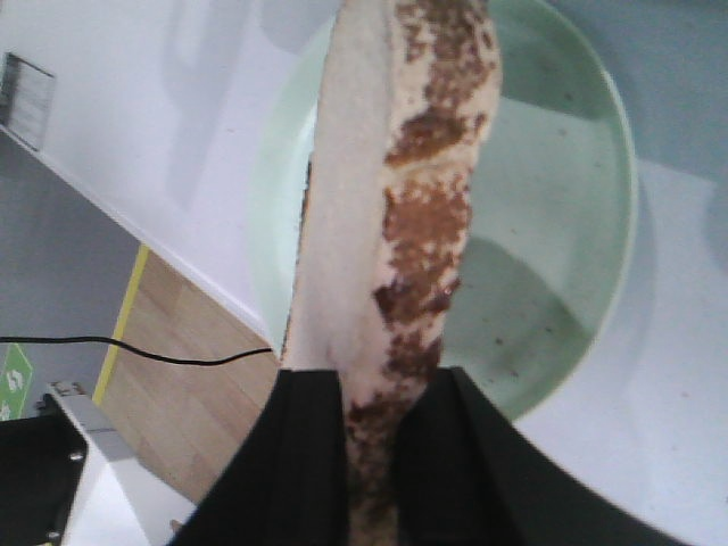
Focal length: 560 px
The spot at pixel x=522, y=56 sits deeper in the scene than the spot at pixel x=706, y=515, by 4 cm.
The spot at pixel x=547, y=165 sits deeper in the scene than the spot at pixel x=226, y=491, by 13 cm.
The spot at pixel x=646, y=280 sits deeper in the scene than the spot at pixel x=355, y=239, by 10 cm.
The spot at pixel x=358, y=514 has a depth from the camera of 9 cm.
Taking depth into account, the spot at pixel x=547, y=165 and the spot at pixel x=706, y=515 are 13 cm apart.
